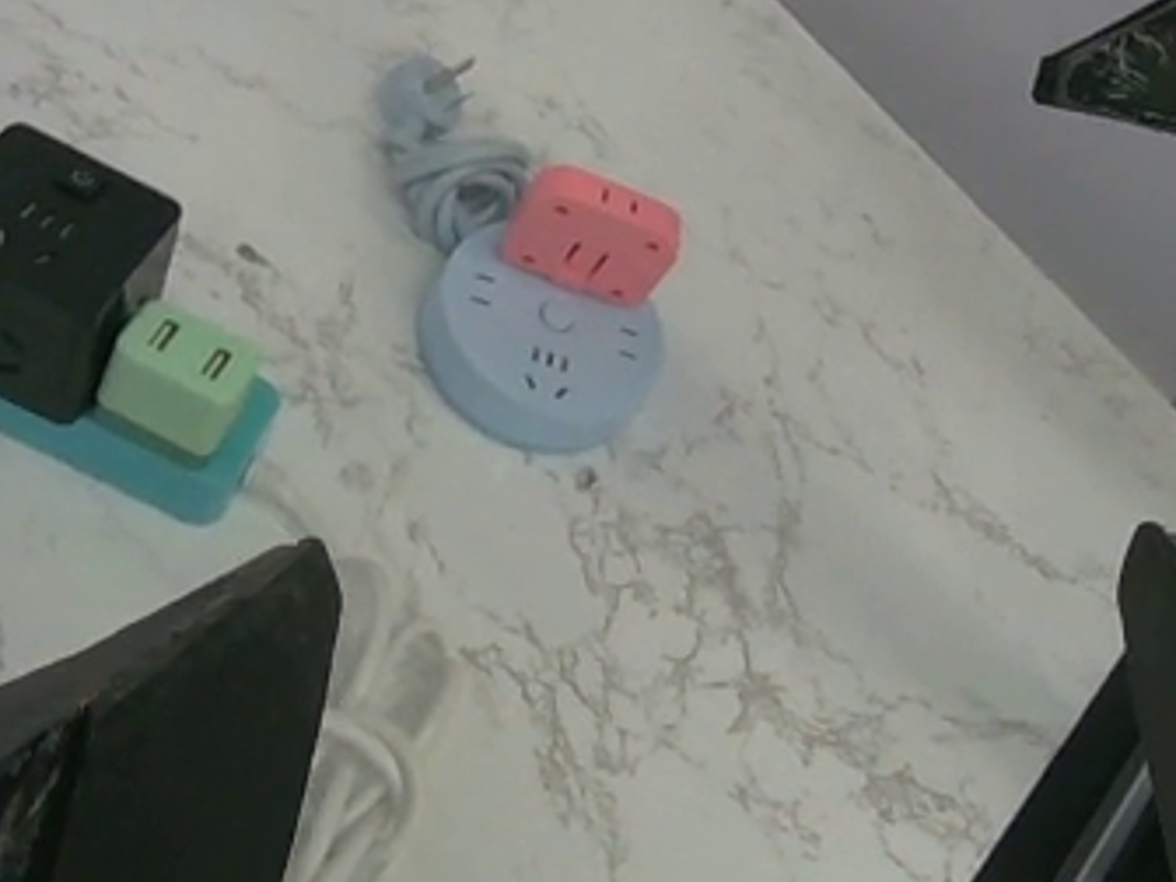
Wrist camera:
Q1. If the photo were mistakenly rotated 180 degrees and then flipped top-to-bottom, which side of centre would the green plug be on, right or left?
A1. right

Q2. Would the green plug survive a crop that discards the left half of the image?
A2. no

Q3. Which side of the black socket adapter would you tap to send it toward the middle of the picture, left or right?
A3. left

